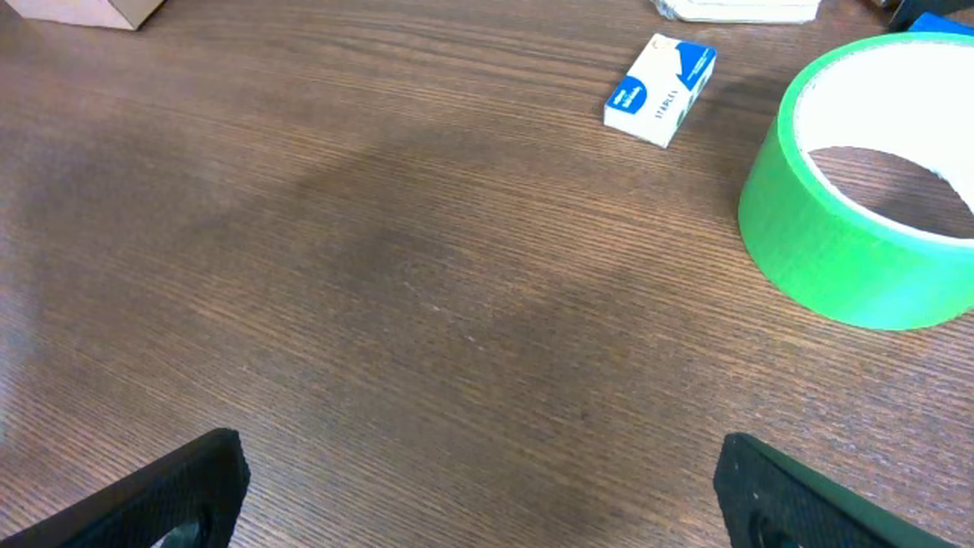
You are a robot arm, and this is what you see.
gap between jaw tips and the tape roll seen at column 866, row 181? about 7.9 in
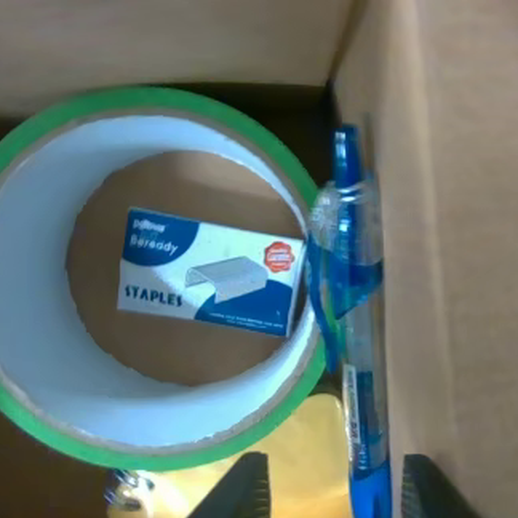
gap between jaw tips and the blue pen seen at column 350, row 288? about 1.5 in
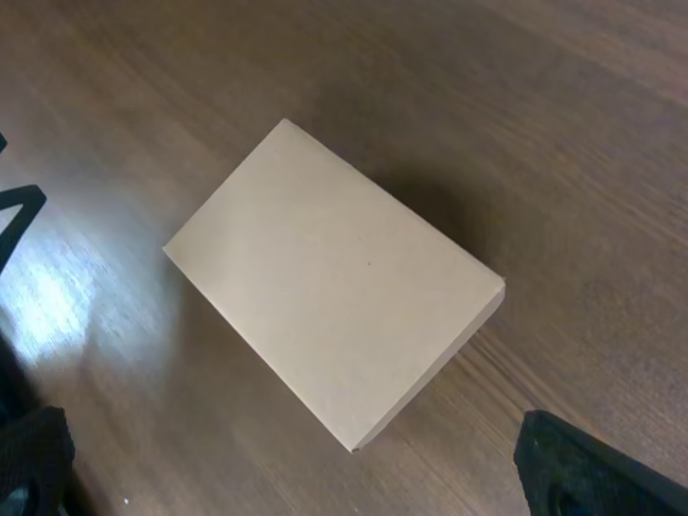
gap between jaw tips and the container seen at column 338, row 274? about 8.3 in
